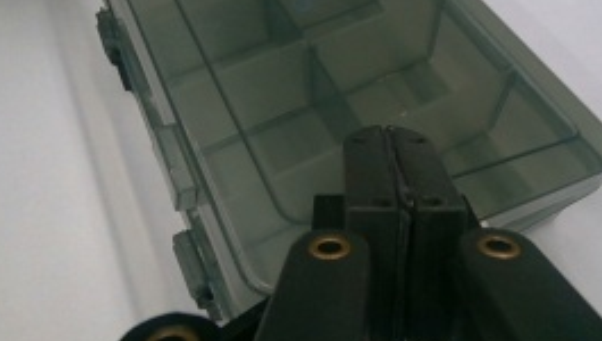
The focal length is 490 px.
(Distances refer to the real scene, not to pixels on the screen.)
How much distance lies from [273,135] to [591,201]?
0.438 ft

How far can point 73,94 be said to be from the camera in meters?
0.240

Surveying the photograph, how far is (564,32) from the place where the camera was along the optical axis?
0.237m

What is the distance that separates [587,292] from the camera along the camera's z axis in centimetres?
17.6

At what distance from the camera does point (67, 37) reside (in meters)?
0.259

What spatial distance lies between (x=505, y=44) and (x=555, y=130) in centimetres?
4.0

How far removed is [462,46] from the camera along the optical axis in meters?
0.202

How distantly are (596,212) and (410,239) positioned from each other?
5.89 inches

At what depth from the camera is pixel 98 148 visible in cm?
22.3

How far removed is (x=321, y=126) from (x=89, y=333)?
0.117m

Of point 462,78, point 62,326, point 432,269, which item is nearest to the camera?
point 432,269

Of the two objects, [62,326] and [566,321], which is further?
[62,326]

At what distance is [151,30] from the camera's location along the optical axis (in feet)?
0.657

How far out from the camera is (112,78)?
0.243m

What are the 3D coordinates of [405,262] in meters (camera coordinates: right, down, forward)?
(0.017, 0.015, 0.081)

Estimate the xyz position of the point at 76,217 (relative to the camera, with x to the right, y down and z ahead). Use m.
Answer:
(-0.090, 0.018, 0.207)

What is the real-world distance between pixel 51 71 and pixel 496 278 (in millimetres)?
244

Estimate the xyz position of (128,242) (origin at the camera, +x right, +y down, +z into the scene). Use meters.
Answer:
(-0.067, 0.028, 0.200)

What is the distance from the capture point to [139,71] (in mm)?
194

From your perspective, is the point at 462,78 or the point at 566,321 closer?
the point at 566,321

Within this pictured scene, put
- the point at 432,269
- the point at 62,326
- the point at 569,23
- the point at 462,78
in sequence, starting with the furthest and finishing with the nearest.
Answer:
1. the point at 569,23
2. the point at 462,78
3. the point at 62,326
4. the point at 432,269

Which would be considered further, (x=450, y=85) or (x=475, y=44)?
(x=450, y=85)

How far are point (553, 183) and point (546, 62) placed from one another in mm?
98
